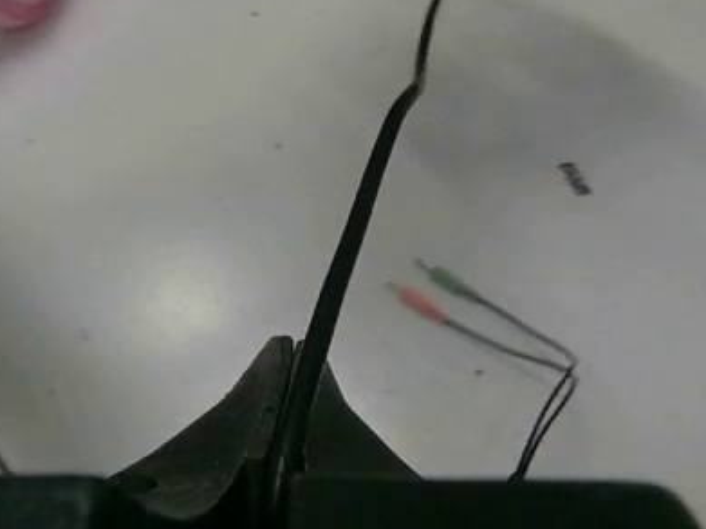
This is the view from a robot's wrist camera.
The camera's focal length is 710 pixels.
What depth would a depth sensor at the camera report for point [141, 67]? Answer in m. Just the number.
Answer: 0.539
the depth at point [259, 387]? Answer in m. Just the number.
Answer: 0.112
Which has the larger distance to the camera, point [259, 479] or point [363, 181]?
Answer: point [363, 181]
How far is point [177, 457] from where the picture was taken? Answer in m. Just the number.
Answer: 0.083
